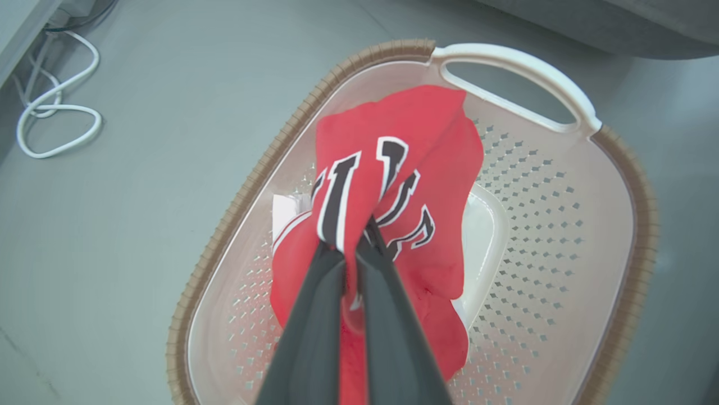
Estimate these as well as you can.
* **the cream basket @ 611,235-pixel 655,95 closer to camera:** the cream basket @ 611,235
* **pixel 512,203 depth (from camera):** 27.0 cm
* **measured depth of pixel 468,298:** 27.8 cm
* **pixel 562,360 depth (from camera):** 16.3 cm
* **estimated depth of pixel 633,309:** 14.1 cm
